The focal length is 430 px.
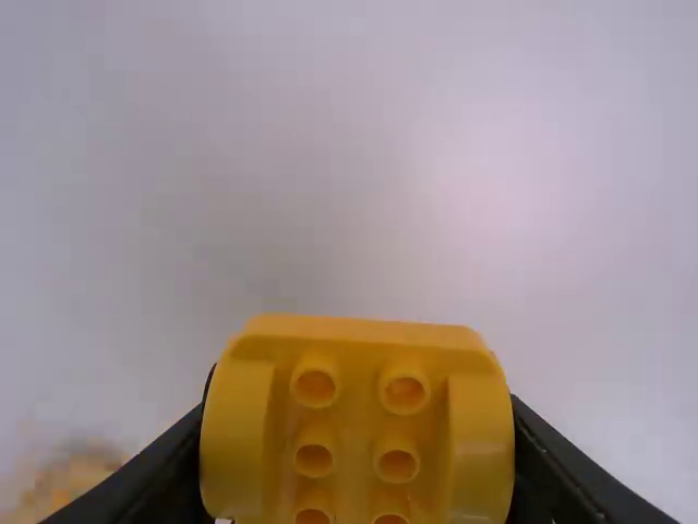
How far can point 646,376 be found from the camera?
0.22 metres

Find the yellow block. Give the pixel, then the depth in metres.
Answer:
(357, 420), 0.079 metres

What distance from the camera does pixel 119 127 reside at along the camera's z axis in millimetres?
207

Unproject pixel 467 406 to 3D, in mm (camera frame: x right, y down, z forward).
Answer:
(19, 25, 75)

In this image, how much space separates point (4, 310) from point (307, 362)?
0.24 meters

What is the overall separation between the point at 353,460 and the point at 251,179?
159mm

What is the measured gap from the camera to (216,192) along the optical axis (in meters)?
0.21

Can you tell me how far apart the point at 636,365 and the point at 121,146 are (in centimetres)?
28.3

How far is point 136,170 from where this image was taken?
21.1 centimetres

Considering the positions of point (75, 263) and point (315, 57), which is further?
point (75, 263)

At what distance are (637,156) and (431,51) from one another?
0.350 feet

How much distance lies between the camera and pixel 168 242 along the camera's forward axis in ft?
0.72

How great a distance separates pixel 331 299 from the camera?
220mm

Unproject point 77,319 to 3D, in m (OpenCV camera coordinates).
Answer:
(-0.154, 0.029, 0.232)

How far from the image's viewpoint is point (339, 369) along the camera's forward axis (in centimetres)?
7.8

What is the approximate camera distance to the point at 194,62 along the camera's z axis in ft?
0.65

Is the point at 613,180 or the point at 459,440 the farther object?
the point at 613,180

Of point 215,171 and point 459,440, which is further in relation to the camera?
point 215,171
